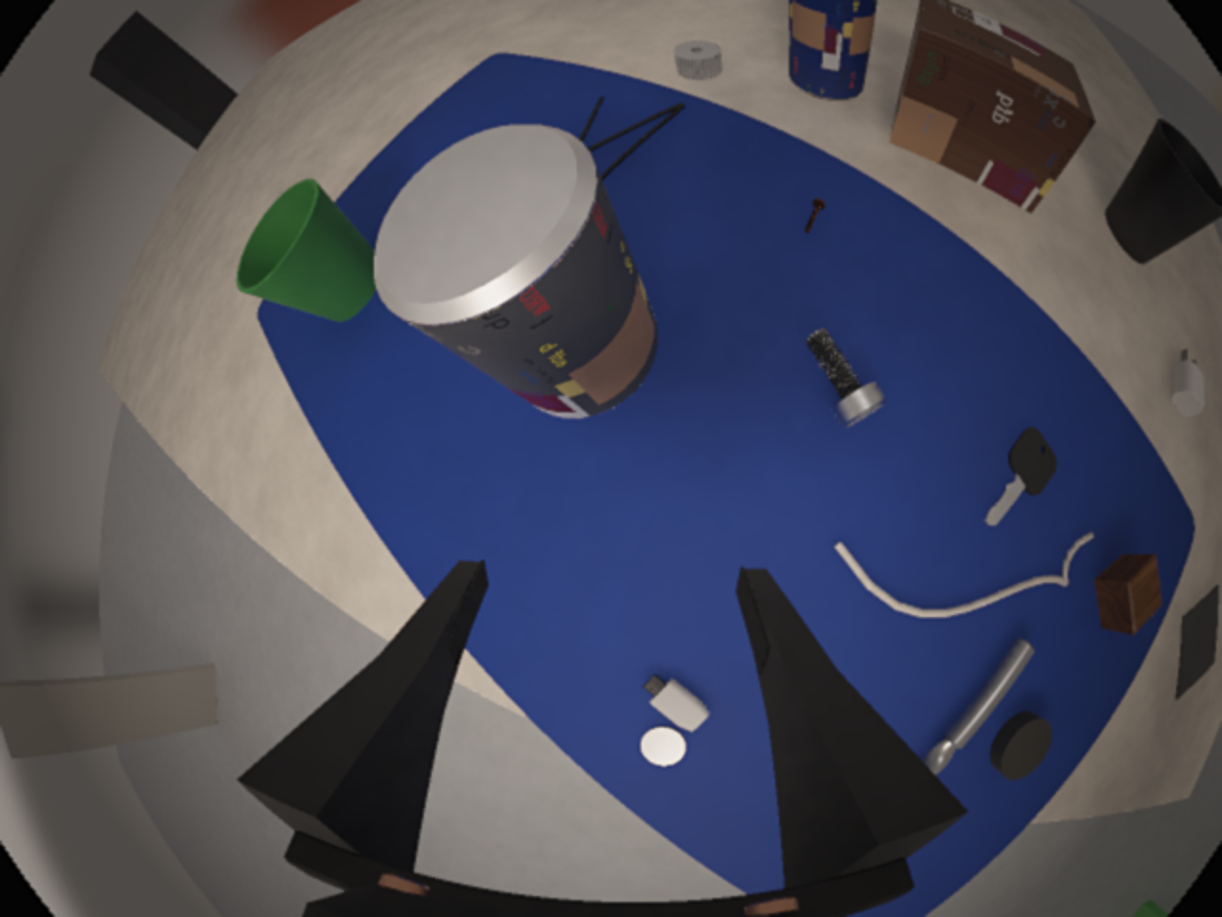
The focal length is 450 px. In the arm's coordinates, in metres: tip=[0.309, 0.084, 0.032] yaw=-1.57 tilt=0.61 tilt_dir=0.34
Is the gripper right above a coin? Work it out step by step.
Coin: at (663, 746)
Going straight down, the gripper lands at: (660, 558)
Error right in the picture ≈ 0.005 m
Error up in the picture ≈ -0.087 m
Picture right, in the arm's axes = (cos(yaw), sin(yaw)) = (cos(-1.57), sin(-1.57)) = (0.001, -1.000)
Picture up, in the arm's axes = (-sin(yaw), cos(yaw)) = (1.000, 0.001)
Move = error right · picture right + error up · picture up = 0.005 · (0.001, -1.000) + (-0.087) · (1.000, 0.001) = (-0.087, -0.005) m
Target = tip + move = (0.309, 0.084) + (-0.087, -0.005) = (0.222, 0.079) m
Distance to move = √((-0.087)² + (-0.005)²) = 0.087 m
Lined up (within 0.02 m)? 0.087 ≥ 0.02, so no
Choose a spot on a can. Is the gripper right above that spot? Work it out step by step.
Can: at (522, 270)
Going straight down, the gripper lands at: (660, 558)
Error right in the picture ≈ -0.017 m
Error up in the picture ≈ 0.071 m
Picture right, in the arm's axes = (cos(yaw), sin(yaw)) = (cos(-1.57), sin(-1.57)) = (0.001, -1.000)
Picture up, in the arm's axes = (-sin(yaw), cos(yaw)) = (1.000, 0.001)
Move = error right · picture right + error up · picture up = -0.017 · (0.001, -1.000) + 0.071 · (1.000, 0.001) = (0.071, 0.017) m
Target = tip + move = (0.309, 0.084) + (0.071, 0.017) = (0.380, 0.101) m
Distance to move = √(0.071² + 0.017²) = 0.073 m
Lined up (within 0.02 m)? 0.073 ≥ 0.02, so no
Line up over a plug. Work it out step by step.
Plug: at (676, 702)
Going straight down, the gripper lands at: (660, 558)
Error right in the picture ≈ 0.010 m
Error up in the picture ≈ -0.062 m
Picture right, in the arm's axes = (cos(yaw), sin(yaw)) = (cos(-1.57), sin(-1.57)) = (0.001, -1.000)
Picture up, in the arm's axes = (-sin(yaw), cos(yaw)) = (1.000, 0.001)
Move = error right · picture right + error up · picture up = 0.010 · (0.001, -1.000) + (-0.062) · (1.000, 0.001) = (-0.062, -0.010) m
Target = tip + move = (0.309, 0.084) + (-0.062, -0.010) = (0.247, 0.074) m
Distance to move = √((-0.062)² + (-0.010)²) = 0.063 m
Lined up to begin with (within 0.02 m)? 0.063 ≥ 0.02, so no
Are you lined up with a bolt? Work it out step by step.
Bolt: at (844, 381)
Going straight down, the gripper lands at: (660, 558)
Error right in the picture ≈ 0.079 m
Error up in the picture ≈ 0.071 m
Picture right, in the arm's axes = (cos(yaw), sin(yaw)) = (cos(-1.57), sin(-1.57)) = (0.001, -1.000)
Picture up, in the arm's axes = (-sin(yaw), cos(yaw)) = (1.000, 0.001)
Move = error right · picture right + error up · picture up = 0.079 · (0.001, -1.000) + 0.071 · (1.000, 0.001) = (0.071, -0.079) m
Target = tip + move = (0.309, 0.084) + (0.071, -0.079) = (0.380, 0.005) m
Distance to move = √(0.071² + (-0.079)²) = 0.106 m
Lined up (within 0.02 m)? 0.106 ≥ 0.02, so no
